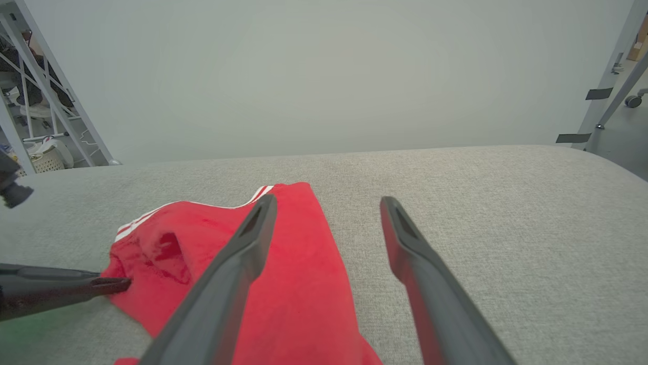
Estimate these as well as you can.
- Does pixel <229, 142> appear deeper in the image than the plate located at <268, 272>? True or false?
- not in this picture
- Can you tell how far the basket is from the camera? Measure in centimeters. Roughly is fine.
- 102 cm
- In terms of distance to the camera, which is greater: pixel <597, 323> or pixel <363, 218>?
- pixel <363, 218>
